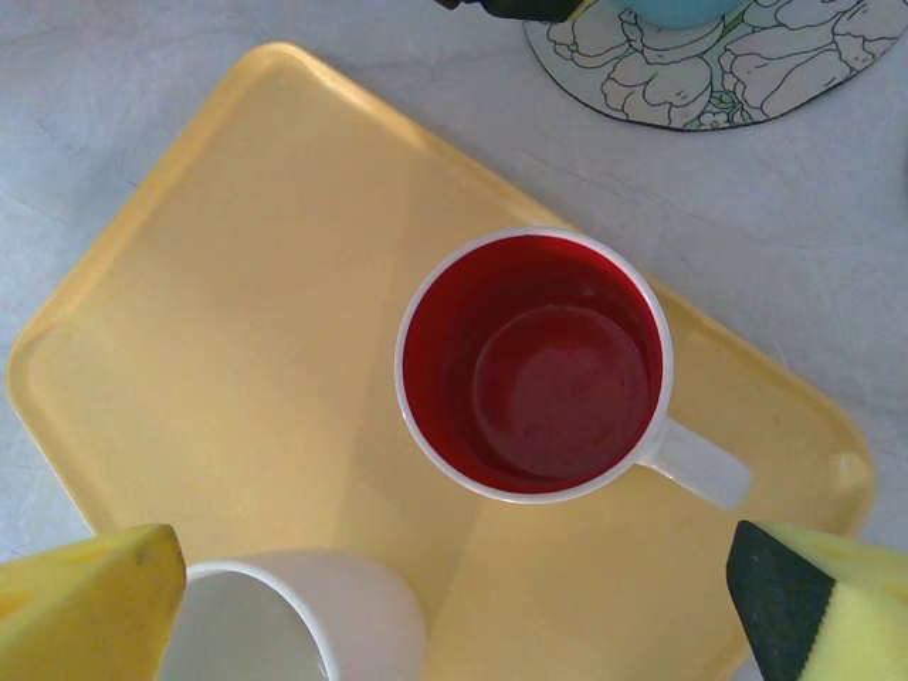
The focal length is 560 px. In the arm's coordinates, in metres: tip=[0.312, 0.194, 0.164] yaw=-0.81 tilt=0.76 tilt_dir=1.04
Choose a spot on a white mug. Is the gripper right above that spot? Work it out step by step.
White mug: at (305, 617)
Going straight down, the gripper lands at: (547, 517)
Gap right in the image ≈ -0.056 m
Gap up in the image ≈ -0.023 m
Image right, in the arm's axes = (cos(yaw), sin(yaw)) = (cos(-0.81), sin(-0.81)) = (0.689, -0.724)
Image up, in the arm's axes = (-sin(yaw), cos(yaw)) = (0.724, 0.689)
Move = gap right × image right + gap up × image up = -0.056 × (0.689, -0.724) + (-0.023) × (0.724, 0.689) = (-0.055, 0.025) m
Goal = tip + move = (0.312, 0.194) + (-0.055, 0.025) = (0.257, 0.219) m
Length of the move = √((-0.055)² + 0.025²) = 0.060 m
Lined up (within 0.02 m)? 0.060 ≥ 0.02, so no
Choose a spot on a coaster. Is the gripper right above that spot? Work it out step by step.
Coaster: at (738, 71)
Going straight down, the gripper lands at: (547, 517)
Gap right in the image ≈ 0.097 m
Gap up in the image ≈ 0.193 m
Image right, in the arm's axes = (cos(yaw), sin(yaw)) = (cos(-0.81), sin(-0.81)) = (0.689, -0.724)
Image up, in the arm's axes = (-sin(yaw), cos(yaw)) = (0.724, 0.689)
Move = gap right × image right + gap up × image up = 0.097 × (0.689, -0.724) + 0.193 × (0.724, 0.689) = (0.207, 0.063) m
Goal = tip + move = (0.312, 0.194) + (0.207, 0.063) = (0.519, 0.257) m
Length of the move = √(0.207² + 0.063²) = 0.216 m
Lined up (within 0.02 m)? 0.216 ≥ 0.02, so no
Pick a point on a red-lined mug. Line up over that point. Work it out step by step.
Red-lined mug: at (532, 362)
Going straight down, the gripper lands at: (547, 517)
Gap right in the image ≈ -0.002 m
Gap up in the image ≈ 0.064 m
Image right, in the arm's axes = (cos(yaw), sin(yaw)) = (cos(-0.81), sin(-0.81)) = (0.689, -0.724)
Image up, in the arm's axes = (-sin(yaw), cos(yaw)) = (0.724, 0.689)
Move = gap right × image right + gap up × image up = -0.002 × (0.689, -0.724) + 0.064 × (0.724, 0.689) = (0.045, 0.046) m
Goal = tip + move = (0.312, 0.194) + (0.045, 0.046) = (0.357, 0.240) m
Length of the move = √(0.045² + 0.046²) = 0.064 m
Lined up before the move (within 0.02 m)? 0.064 ≥ 0.02, so no
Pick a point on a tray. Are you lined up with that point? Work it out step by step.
Tray: at (213, 327)
Going straight down, the gripper lands at: (547, 517)
Gap right in the image ≈ -0.178 m
Gap up in the image ≈ 0.099 m
Image right, in the arm's axes = (cos(yaw), sin(yaw)) = (cos(-0.81), sin(-0.81)) = (0.689, -0.724)
Image up, in the arm's axes = (-sin(yaw), cos(yaw)) = (0.724, 0.689)
Move = gap right × image right + gap up × image up = -0.178 × (0.689, -0.724) + 0.099 × (0.724, 0.689) = (-0.051, 0.197) m
Goal = tip + move = (0.312, 0.194) + (-0.051, 0.197) = (0.261, 0.391) m
Length of the move = √((-0.051)² + 0.197²) = 0.203 m
Lined up (within 0.02 m)? 0.203 ≥ 0.02, so no
